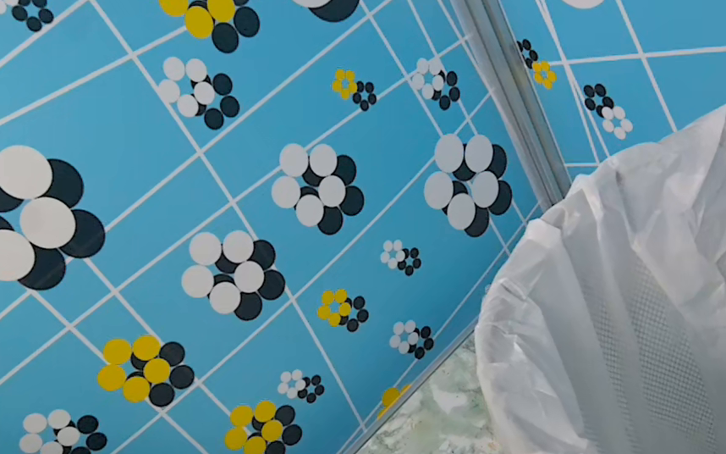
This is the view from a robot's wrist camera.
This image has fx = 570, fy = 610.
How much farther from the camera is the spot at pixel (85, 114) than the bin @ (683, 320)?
23.0 centimeters.
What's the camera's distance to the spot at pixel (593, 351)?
32.5 centimeters.
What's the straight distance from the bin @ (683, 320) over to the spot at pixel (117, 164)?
52.1 centimeters.
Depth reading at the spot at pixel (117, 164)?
59.2 centimeters.
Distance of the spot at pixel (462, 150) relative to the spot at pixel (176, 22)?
36.6 centimeters.
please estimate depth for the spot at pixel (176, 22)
60.4 centimeters.
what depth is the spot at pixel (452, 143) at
75.8 centimeters.
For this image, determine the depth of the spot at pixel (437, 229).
76.4 centimeters.
